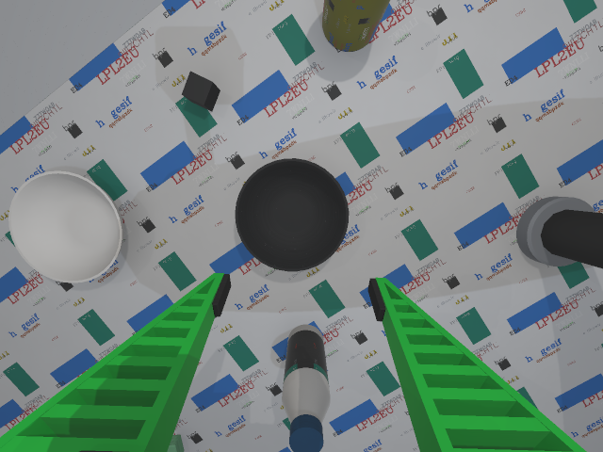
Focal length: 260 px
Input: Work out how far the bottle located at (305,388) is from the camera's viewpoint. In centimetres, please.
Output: 26.3
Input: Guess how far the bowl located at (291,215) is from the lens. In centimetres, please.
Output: 34.9
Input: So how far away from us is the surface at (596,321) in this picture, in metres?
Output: 0.371
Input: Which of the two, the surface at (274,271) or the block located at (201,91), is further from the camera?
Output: surface at (274,271)
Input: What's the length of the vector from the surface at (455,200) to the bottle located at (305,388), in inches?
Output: 11.5
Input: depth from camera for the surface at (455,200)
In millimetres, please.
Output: 347
